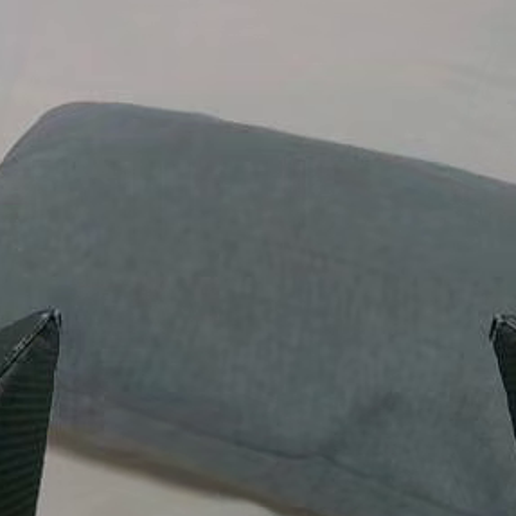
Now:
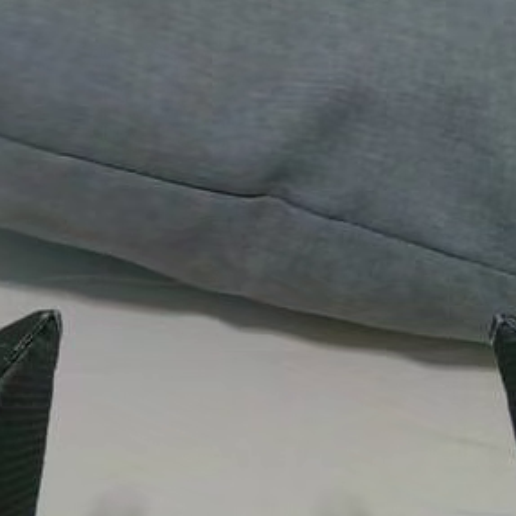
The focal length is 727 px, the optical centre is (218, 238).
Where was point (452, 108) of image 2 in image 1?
[459, 411]
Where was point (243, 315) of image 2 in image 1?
[288, 507]
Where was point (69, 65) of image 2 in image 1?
[178, 364]
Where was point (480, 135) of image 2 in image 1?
[479, 434]
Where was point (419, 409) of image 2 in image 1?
out of view
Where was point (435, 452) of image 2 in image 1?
out of view
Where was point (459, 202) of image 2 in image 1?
[460, 482]
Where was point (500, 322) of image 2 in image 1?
on the gripper
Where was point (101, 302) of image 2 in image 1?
[176, 488]
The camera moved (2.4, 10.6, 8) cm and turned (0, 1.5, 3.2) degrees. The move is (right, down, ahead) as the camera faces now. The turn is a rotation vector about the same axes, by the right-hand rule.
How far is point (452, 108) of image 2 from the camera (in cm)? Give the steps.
Match in image 1: (459, 411)
Lens distortion: small
Without the rotation = (459, 411) rotated by (0, -1.5, -3.2) degrees = (447, 396)
Disparity in y = 396 - 108 = 288 px
Pixels from centre = 396 - 238 = 158 px
Depth = (focal length · move down - pixels from centre · move ahead) / disparity = (727 · 10.6 - 158 · 8) / 288 = (7706.2 - 1264) / 288 = 6442.2 / 288 = 22.4 cm
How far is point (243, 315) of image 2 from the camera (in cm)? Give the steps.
Match in image 1: (288, 507)
Lens distortion: small
Without the rotation = (288, 507) rotated by (0, -1.5, -3.2) degrees = (284, 503)
Disparity in y = 503 - 315 = 188 px
Pixels from centre = 503 - 238 = 265 px
Depth = (focal length · move down - pixels from centre · move ahead) / disparity = (727 · 10.6 - 265 · 8) / 188 = (7706.2 - 2120) / 188 = 5586.2 / 188 = 29.7 cm
